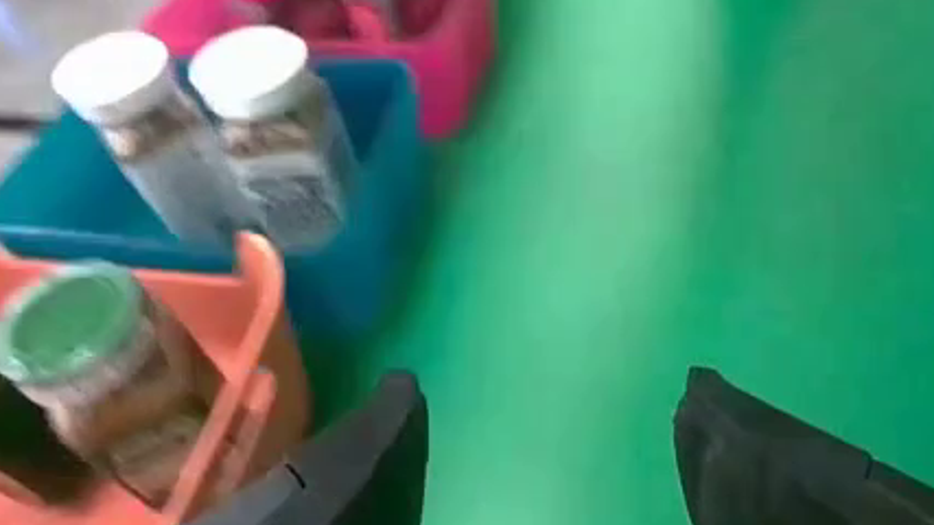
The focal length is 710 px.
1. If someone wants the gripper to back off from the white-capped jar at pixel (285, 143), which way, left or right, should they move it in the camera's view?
right
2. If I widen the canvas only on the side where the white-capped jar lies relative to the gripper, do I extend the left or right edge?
left
